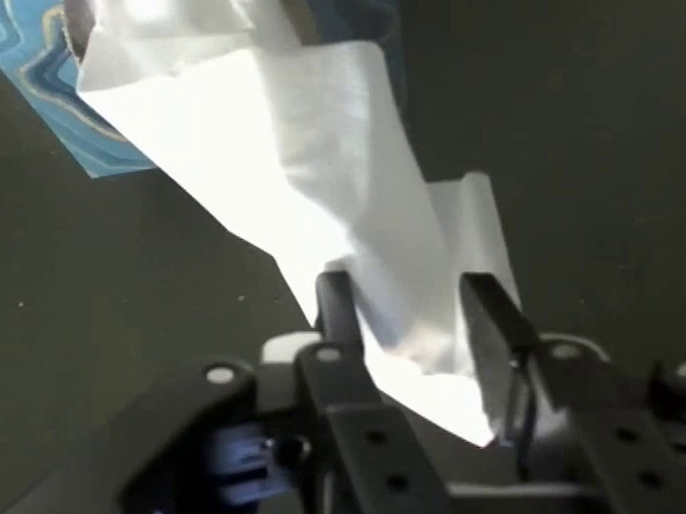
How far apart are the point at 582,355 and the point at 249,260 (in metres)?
0.149

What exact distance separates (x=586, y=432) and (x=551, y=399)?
0.019 m

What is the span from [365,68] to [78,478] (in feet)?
0.346

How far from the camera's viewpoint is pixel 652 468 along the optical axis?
0.096 m

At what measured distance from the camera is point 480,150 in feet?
0.899

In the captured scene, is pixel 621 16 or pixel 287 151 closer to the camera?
pixel 287 151

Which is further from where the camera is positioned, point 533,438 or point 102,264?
point 102,264

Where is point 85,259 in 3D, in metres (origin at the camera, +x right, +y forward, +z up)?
(-0.094, 0.265, -0.001)

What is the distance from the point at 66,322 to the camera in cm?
25.7

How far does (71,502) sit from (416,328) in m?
0.094

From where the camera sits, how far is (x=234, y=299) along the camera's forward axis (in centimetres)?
25.6

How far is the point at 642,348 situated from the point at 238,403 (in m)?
0.168

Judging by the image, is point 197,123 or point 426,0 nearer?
point 197,123

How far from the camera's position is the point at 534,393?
133mm

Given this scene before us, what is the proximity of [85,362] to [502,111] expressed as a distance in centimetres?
17.5

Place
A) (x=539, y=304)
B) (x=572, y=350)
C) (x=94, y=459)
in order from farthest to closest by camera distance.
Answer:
(x=539, y=304) → (x=572, y=350) → (x=94, y=459)

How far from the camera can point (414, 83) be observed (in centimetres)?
28.7

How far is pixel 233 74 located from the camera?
0.151 meters

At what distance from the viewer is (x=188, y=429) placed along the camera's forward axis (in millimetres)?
105

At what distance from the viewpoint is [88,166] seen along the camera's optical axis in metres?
0.241

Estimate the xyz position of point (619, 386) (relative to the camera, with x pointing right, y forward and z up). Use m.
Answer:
(0.043, 0.122, -0.020)

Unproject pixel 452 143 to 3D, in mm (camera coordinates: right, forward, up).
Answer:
(40, 276, 42)

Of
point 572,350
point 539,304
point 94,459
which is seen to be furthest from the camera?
point 539,304
